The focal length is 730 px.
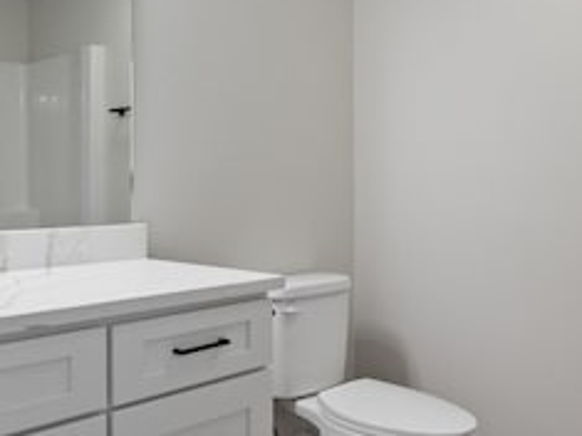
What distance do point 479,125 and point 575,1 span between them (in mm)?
472

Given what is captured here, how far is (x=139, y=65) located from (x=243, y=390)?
0.97 metres

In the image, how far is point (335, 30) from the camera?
2.69 metres

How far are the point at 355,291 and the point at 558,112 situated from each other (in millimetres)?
978

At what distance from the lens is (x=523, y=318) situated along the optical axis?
94.9 inches

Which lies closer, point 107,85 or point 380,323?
point 107,85

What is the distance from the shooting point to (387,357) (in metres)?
2.74

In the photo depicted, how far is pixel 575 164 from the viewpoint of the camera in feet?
7.45

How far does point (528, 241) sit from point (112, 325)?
151cm

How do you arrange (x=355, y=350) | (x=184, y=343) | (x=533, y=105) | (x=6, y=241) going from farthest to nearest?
1. (x=355, y=350)
2. (x=533, y=105)
3. (x=6, y=241)
4. (x=184, y=343)

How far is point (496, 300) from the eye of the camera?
246cm

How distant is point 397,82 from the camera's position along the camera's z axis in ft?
8.70

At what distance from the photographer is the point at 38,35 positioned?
182 centimetres

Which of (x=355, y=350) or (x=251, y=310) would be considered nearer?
(x=251, y=310)

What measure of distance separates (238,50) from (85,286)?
1.08 meters

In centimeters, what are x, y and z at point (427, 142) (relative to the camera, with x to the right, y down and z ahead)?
(47, -27, 259)

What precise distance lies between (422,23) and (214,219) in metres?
1.03

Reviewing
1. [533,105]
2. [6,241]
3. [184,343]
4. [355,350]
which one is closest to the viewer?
[184,343]

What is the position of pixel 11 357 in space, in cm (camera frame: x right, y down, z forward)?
(-46, 23, 118)

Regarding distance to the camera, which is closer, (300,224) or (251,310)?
(251,310)

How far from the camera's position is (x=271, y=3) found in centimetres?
241

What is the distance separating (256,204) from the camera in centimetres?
239

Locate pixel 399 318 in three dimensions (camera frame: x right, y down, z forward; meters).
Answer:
(0.38, 0.35, 2.70)
